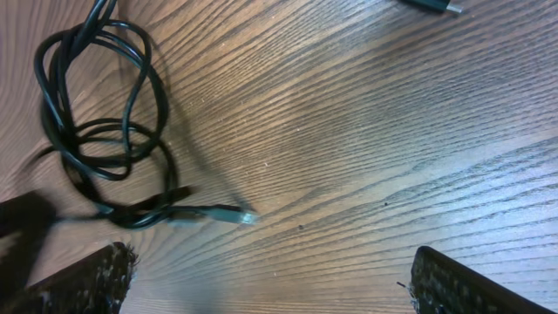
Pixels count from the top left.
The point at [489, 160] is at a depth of 15.4 centimetres.
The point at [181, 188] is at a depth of 28.3 centimetres.
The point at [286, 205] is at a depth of 23.3 centimetres.
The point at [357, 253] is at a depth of 22.4 centimetres.
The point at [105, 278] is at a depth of 7.7 centimetres.
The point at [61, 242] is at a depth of 50.9 centimetres.
